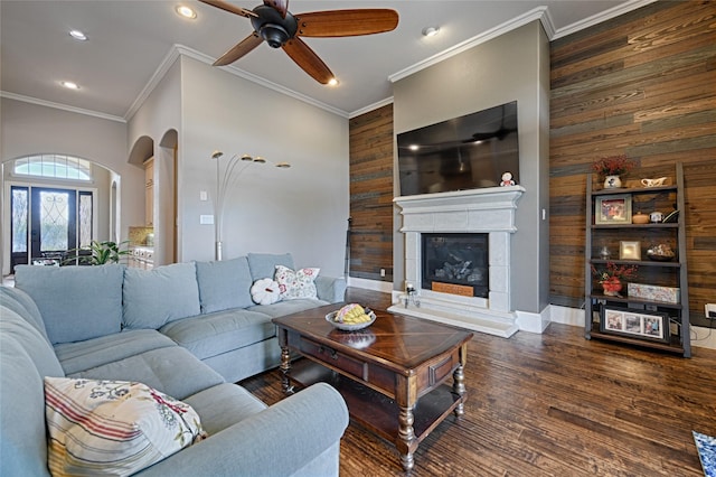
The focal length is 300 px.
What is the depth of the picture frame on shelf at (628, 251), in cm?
297.6
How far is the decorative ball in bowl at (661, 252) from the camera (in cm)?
280.5
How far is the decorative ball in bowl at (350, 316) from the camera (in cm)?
182.4
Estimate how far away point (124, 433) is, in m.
0.69
